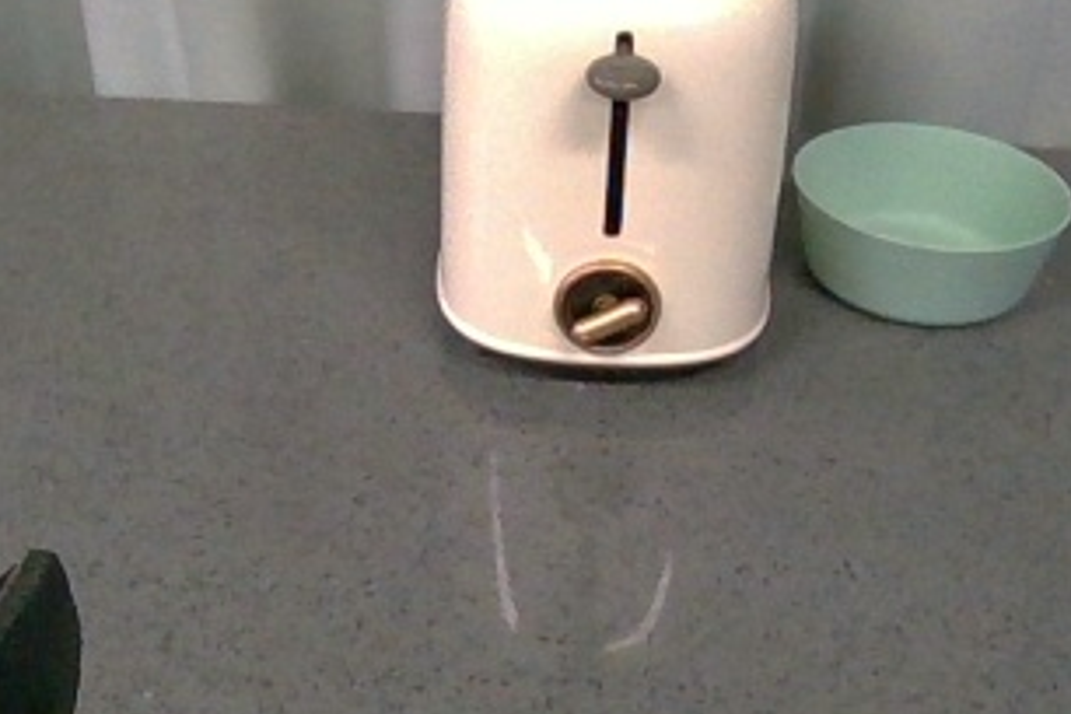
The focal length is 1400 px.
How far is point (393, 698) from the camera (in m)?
0.414
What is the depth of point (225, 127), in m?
0.768
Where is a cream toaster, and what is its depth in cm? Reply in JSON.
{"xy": [617, 71], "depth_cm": 46.1}
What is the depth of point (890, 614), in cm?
44.8
